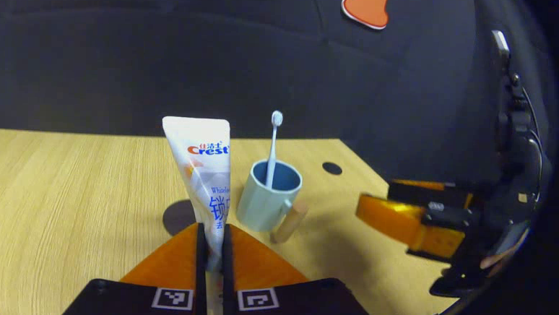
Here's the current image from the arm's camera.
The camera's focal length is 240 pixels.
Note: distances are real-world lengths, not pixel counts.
What's the length of the vector from the point at 360,8 to the point at 270,232?
Answer: 57.0 centimeters
what is distance of the point at 270,232 to the camera
Answer: 37.3 centimeters
How far would I have to move to get from the point at 251,285 to the point at 115,13 in a straight line?
Answer: 44.7 centimeters
What distance is the point at 32,96 from the camera at?
Answer: 24.8 centimeters
What's the distance to the point at 45,136 from the camera position?
Answer: 31.6 centimeters
What depth would a depth sensor at the camera report for the point at 115,13?
Answer: 24.0 centimeters
